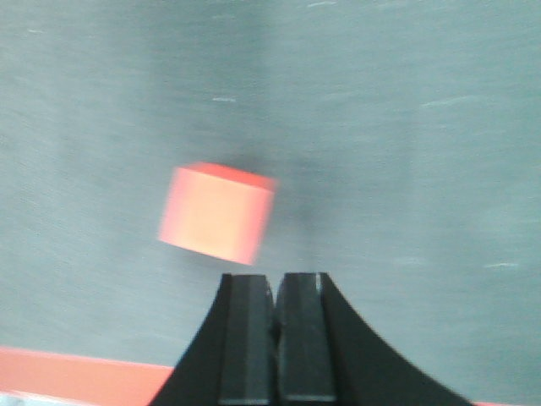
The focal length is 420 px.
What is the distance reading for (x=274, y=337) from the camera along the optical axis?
0.087 m

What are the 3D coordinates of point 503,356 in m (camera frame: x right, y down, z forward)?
(0.115, 0.083, 0.207)

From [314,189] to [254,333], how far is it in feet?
0.416

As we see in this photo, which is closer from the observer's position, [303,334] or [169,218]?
[303,334]

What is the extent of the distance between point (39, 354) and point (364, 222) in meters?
0.199

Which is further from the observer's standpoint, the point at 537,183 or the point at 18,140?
the point at 18,140

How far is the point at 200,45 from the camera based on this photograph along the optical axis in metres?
0.202

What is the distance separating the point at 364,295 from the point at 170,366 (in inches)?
4.49

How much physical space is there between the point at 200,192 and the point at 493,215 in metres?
0.136

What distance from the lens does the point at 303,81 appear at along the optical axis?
19.9cm

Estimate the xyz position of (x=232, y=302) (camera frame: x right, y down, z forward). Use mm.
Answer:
(-9, 26, 97)

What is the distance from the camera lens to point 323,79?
0.197 metres

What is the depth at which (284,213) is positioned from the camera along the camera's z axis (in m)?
0.211

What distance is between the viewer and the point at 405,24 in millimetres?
188

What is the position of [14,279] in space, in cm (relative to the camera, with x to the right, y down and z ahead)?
(-14.3, 5.1, 23.6)

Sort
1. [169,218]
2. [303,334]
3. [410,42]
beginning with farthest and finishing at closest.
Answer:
[169,218] > [410,42] > [303,334]

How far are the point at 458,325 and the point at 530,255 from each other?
0.155ft

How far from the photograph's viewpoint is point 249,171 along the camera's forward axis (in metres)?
0.209

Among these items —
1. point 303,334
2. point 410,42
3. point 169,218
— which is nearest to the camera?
point 303,334

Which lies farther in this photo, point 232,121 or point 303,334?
point 232,121

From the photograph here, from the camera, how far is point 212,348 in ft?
0.272

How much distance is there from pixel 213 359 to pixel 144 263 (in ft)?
0.512

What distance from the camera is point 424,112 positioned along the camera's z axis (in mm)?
193
